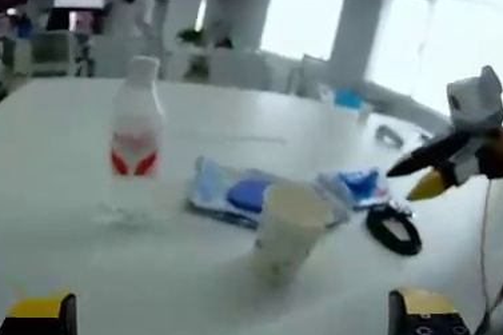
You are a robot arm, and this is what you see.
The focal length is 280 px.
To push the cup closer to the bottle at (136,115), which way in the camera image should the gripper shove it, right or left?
left

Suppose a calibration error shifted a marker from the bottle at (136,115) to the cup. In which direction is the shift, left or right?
right

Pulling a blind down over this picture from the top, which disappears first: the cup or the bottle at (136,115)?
the bottle

